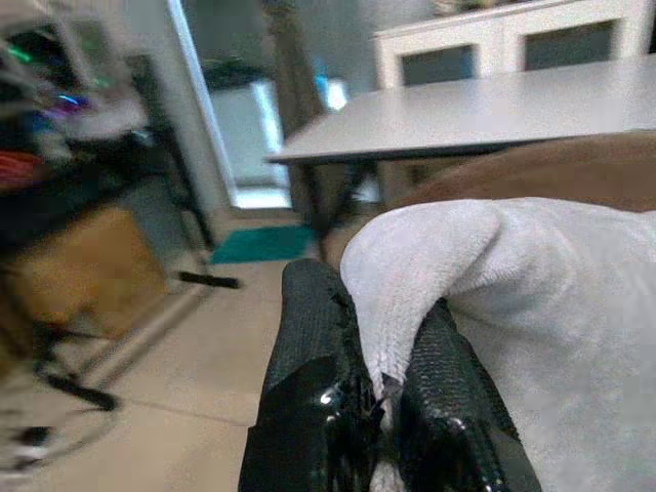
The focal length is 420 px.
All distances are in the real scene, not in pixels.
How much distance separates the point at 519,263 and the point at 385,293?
0.029 metres

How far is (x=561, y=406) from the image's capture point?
93mm

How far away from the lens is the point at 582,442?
0.095 metres

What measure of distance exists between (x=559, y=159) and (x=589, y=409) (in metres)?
0.573

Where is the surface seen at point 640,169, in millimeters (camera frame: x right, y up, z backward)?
(400, 94, -536)

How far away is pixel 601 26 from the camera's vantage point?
40.38 inches

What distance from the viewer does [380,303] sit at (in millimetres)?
67

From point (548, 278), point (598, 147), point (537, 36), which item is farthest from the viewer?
point (537, 36)

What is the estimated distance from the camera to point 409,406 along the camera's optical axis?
0.192 ft

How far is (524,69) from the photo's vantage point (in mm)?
1114

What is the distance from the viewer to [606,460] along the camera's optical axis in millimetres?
99

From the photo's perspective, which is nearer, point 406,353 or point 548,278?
point 406,353

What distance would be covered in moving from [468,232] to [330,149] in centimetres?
80.6

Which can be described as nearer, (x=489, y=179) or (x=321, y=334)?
(x=321, y=334)

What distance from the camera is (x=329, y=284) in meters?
0.075

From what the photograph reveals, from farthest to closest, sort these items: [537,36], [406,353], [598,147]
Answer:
[537,36], [598,147], [406,353]

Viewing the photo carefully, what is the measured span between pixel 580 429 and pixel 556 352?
0.83 inches

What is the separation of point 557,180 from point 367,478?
1.970 ft

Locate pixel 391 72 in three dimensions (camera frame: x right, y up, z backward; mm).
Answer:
(185, 508, -1243)

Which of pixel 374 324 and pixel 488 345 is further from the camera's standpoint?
pixel 488 345

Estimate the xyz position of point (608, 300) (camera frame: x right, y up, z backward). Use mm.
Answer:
(62, -13, -93)

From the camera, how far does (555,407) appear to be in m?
0.093
